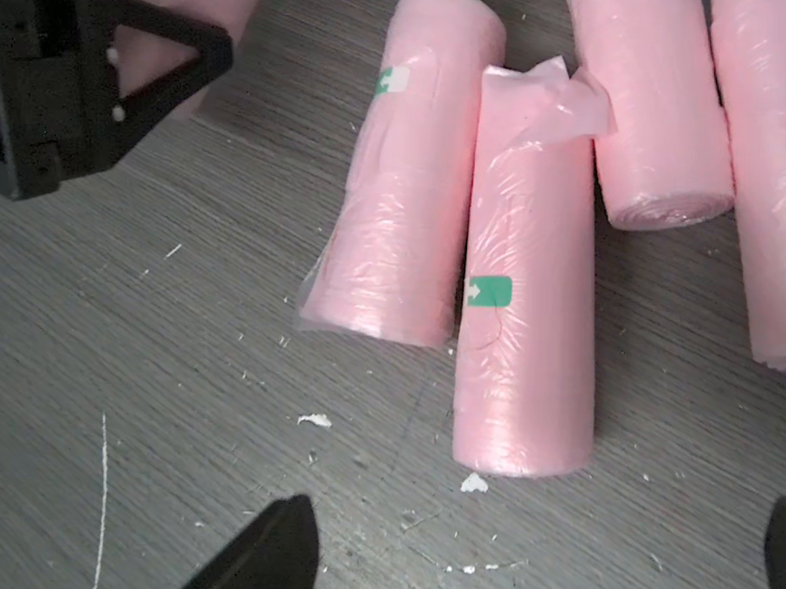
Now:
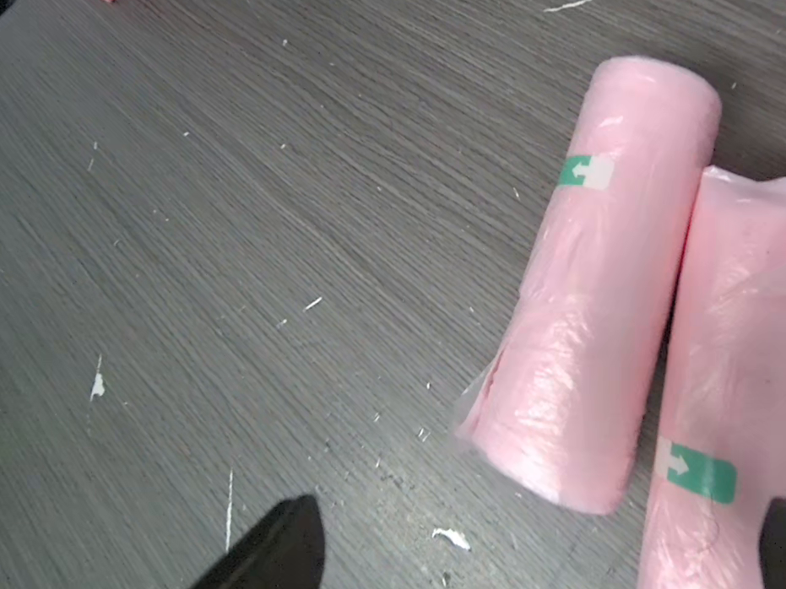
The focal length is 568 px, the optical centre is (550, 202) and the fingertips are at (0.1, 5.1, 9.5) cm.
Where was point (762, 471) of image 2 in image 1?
[535, 278]
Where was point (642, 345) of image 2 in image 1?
[447, 212]
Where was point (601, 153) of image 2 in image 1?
[399, 64]
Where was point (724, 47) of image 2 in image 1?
out of view
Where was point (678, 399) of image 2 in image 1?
[473, 243]
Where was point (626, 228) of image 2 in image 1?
[424, 119]
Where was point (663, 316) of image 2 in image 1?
[464, 190]
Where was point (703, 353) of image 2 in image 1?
[486, 202]
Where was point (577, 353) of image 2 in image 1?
[390, 220]
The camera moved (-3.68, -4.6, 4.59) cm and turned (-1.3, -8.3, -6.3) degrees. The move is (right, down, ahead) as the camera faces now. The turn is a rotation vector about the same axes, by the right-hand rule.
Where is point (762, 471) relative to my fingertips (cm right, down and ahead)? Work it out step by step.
Match in image 1: (535, 278)
Lens distortion: small
With the camera's turn undone = (535, 278) rotated by (1.3, 8.3, 6.3) degrees = (610, 268)
Shift in y = 268 - 471 = -203 px
Pixels from centre = 268 - 202 = 66 px
Depth = (focal length * move down - pixels from centre * move ahead) / shift = (568 * (-4.6) - 66 * 4.59) / (-203) = (-2612.8 - 302.94) / (-203) = -2915.74 / (-203) = 14.4 cm
Right of the camera ≈ 5.4 cm
Down from the camera ≈ 6.3 cm
From the fingertips = (right, down, depth) - fingertips = (5.4, 6.3, 14.4) - (0.1, 5.1, 9.5) = (5.3, 1.2, 4.9) cm
Between the fingers? no
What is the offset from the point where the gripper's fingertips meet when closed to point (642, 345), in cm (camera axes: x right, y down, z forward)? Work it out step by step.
Match in image 1: (447, 212)
Lens distortion: small
With the camera's turn undone = (447, 212) rotated by (1.3, 8.3, 6.3) degrees = (530, 192)
Shift in y = 192 - 345 = -153 px
Pixels from centre = 192 - 202 = -10 px
Depth = (focal length * move down - pixels from centre * move ahead) / shift = (568 * (-4.6) - (-10) * 4.59) / (-153) = (-2612.8 - (-45.9)) / (-153) = -2566.9 / (-153) = 16.8 cm
Right of the camera ≈ 2.7 cm
Down from the camera ≈ 3.9 cm
From the fingertips = (right, down, depth) - fingertips = (2.7, 3.9, 16.8) - (0.1, 5.1, 9.5) = (2.6, -1.2, 7.3) cm
Between the fingers? no
